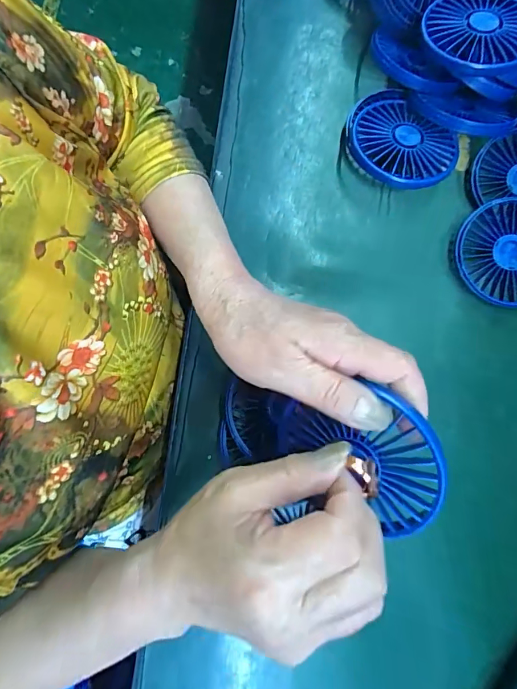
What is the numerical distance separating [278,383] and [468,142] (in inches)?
11.76

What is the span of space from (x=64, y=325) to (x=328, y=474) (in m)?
0.150

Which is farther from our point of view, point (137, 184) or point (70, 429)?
point (137, 184)

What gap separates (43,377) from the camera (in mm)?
199

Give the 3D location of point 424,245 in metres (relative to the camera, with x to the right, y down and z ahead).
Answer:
(0.144, -0.093, 0.354)

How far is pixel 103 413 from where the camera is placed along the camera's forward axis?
249 millimetres

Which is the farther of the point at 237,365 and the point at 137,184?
the point at 137,184

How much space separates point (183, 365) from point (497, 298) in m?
0.265

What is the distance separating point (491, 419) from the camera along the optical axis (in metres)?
0.355

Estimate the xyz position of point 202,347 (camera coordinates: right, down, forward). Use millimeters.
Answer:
(-50, -3, 347)

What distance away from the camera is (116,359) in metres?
0.242

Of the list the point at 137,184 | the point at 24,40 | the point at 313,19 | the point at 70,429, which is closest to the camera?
the point at 24,40

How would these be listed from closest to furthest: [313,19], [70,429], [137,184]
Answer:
[70,429]
[137,184]
[313,19]

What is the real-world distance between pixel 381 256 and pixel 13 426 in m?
0.292

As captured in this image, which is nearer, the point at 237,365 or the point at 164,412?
the point at 237,365

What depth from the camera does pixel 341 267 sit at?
34.3 cm

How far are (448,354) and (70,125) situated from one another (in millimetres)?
327

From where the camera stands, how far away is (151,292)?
25.8cm

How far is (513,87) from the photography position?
0.300 m

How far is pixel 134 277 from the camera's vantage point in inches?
9.53

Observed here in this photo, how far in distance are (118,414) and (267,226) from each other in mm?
190

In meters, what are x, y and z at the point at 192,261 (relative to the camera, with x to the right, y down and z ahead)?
(-0.041, -0.054, 0.241)

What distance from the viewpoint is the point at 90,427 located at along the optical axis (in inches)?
9.51
